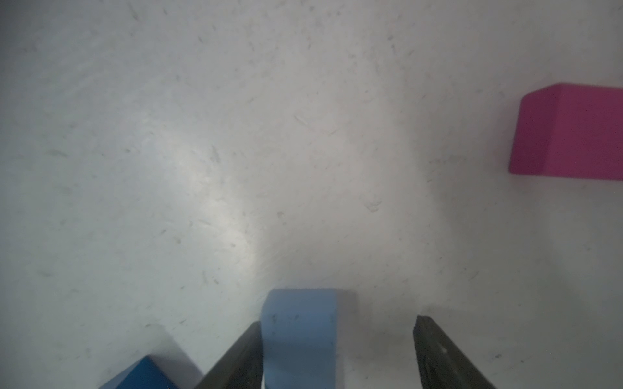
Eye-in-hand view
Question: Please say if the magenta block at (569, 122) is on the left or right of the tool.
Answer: In this image, the magenta block at (569, 122) sits on the gripper's right.

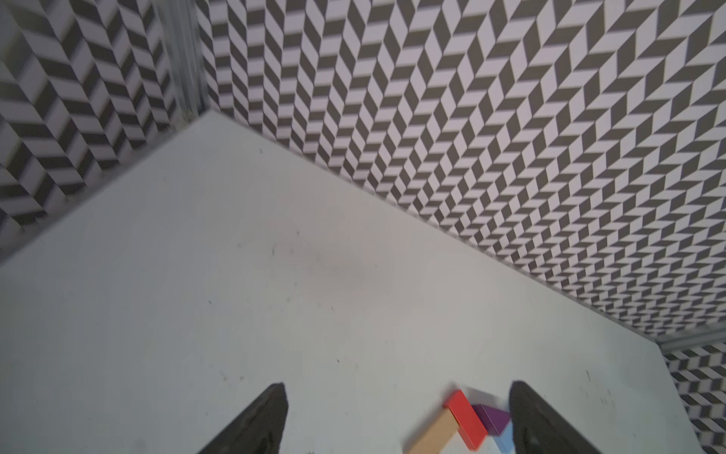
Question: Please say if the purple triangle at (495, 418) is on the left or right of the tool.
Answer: In this image, the purple triangle at (495, 418) sits on the gripper's right.

